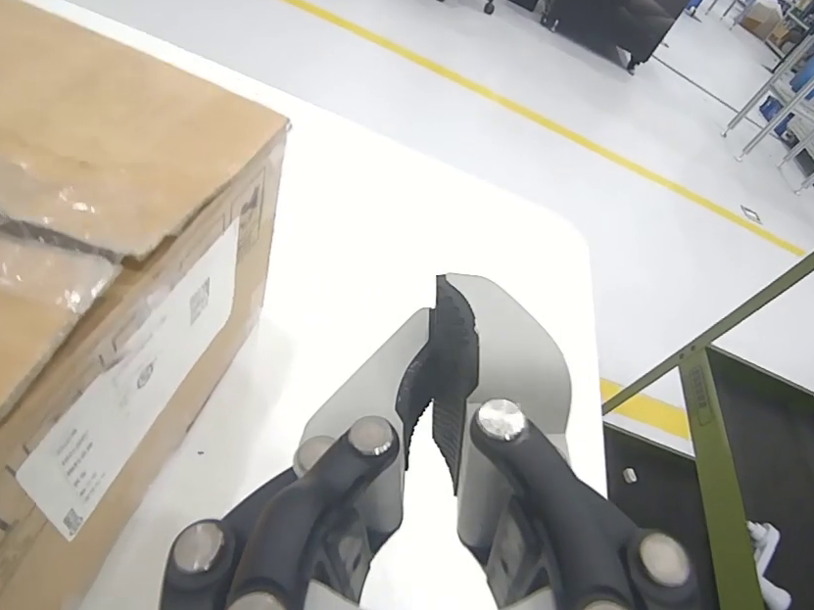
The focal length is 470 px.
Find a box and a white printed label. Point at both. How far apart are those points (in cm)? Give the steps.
Box: pixel (52, 210), depth ≈ 15.4 cm
White printed label: pixel (70, 471), depth ≈ 15.6 cm
Offset across the image ≈ 8.9 cm
Depth offset = 15.6 - 15.4 = 0.2 cm
Straight-line distance = sqrt(offset across the image^2 + depth offset^2) = sqrt(8.9^2 + 0.2^2) = 8.9 cm
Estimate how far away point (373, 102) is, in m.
1.730
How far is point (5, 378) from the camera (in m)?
0.119
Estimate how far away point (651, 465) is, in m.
1.061
